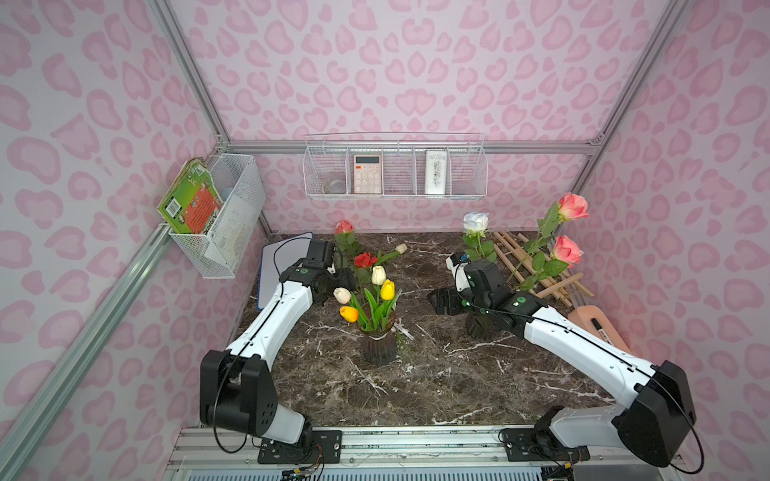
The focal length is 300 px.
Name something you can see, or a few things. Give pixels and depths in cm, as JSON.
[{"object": "orange tulip", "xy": [350, 314], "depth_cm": 64.8}, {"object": "cream white tulip", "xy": [378, 274], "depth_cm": 71.6}, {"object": "yellow tulip", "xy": [388, 287], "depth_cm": 67.7}, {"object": "wooden easel", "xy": [535, 268], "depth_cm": 75.0}, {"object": "red rose", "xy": [365, 259], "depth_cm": 109.3}, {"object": "white mesh side basket", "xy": [218, 253], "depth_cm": 73.7}]
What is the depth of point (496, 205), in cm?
118.0
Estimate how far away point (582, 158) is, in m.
1.030
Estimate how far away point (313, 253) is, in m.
0.677
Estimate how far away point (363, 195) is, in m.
0.957
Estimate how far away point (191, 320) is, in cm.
82.2
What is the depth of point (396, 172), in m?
1.025
